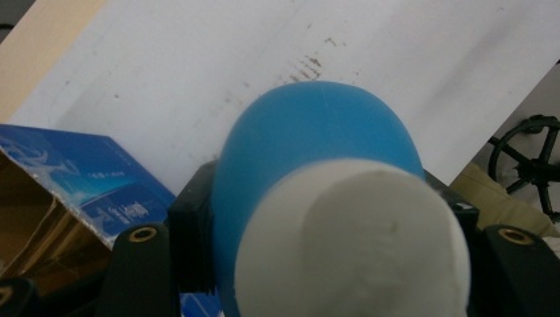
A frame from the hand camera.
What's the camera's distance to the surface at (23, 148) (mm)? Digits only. 231
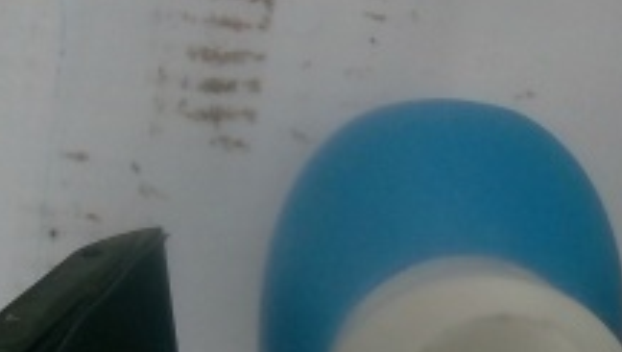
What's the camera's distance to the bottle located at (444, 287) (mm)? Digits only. 55
